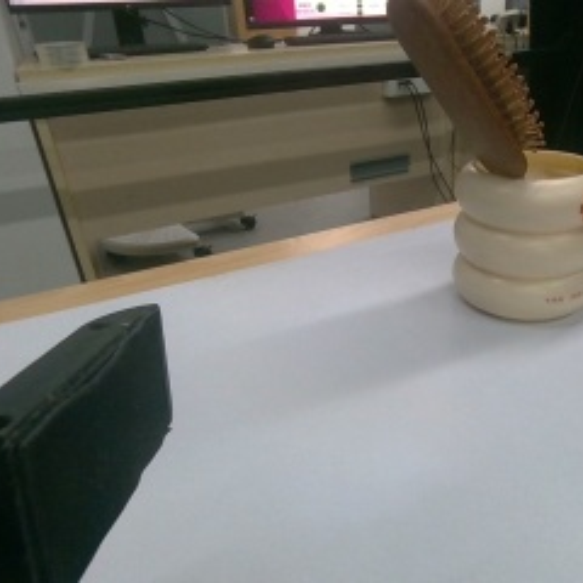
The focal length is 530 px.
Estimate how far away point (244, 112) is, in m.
1.414
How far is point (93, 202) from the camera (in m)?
1.351
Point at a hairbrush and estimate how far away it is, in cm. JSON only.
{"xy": [448, 40], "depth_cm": 27.4}
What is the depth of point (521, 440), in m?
0.265
